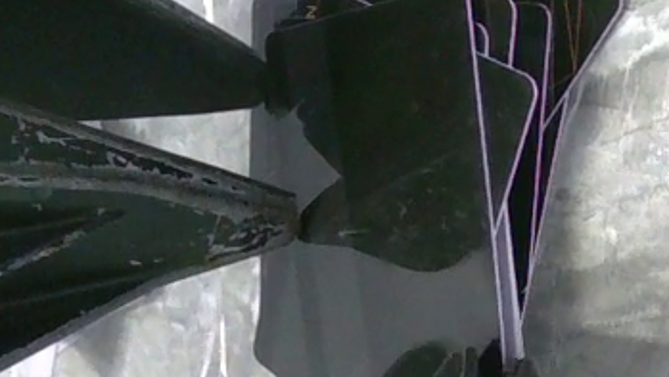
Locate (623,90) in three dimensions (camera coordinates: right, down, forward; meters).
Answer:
(0.050, -0.017, 0.139)

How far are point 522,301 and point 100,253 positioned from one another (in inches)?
3.00

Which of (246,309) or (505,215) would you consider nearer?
(505,215)

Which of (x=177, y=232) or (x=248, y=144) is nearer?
(x=177, y=232)

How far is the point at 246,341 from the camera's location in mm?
227

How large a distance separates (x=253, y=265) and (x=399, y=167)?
75 mm

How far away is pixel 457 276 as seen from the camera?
0.148m

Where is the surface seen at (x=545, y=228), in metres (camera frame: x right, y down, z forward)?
(0.039, 0.007, 0.152)

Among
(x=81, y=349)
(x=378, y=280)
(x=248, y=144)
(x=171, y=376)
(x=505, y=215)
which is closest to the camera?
(x=505, y=215)

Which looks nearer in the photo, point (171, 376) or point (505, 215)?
point (505, 215)

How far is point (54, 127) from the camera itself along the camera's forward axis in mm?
141

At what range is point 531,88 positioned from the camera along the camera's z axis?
0.142m

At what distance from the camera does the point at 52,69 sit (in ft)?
0.591

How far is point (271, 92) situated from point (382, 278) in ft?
0.163

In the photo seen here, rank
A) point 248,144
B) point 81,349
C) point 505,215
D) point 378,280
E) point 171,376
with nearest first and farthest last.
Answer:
1. point 505,215
2. point 378,280
3. point 248,144
4. point 171,376
5. point 81,349

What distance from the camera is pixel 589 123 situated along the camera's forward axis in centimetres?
14.4

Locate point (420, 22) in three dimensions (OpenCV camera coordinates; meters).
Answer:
(0.016, -0.029, 0.150)

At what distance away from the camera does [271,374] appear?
221 millimetres

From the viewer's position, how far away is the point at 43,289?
6.49 inches

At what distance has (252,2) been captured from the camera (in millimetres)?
207

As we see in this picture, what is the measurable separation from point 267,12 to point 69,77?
0.145 ft

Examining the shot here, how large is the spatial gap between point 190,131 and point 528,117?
0.116 meters

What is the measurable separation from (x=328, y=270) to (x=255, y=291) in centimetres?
5.2
